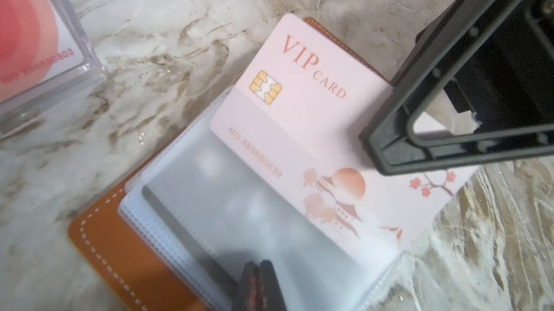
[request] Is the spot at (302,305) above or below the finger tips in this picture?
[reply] below
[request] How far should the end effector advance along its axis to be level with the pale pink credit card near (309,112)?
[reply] about 2.7 cm
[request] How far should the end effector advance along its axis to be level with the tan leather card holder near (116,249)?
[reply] about 0.6 cm
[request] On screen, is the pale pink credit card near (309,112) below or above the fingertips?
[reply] above
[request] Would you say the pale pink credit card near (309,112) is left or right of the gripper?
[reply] right
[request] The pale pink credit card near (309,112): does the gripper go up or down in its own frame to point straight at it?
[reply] up
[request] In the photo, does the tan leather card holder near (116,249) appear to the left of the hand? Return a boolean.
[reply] true
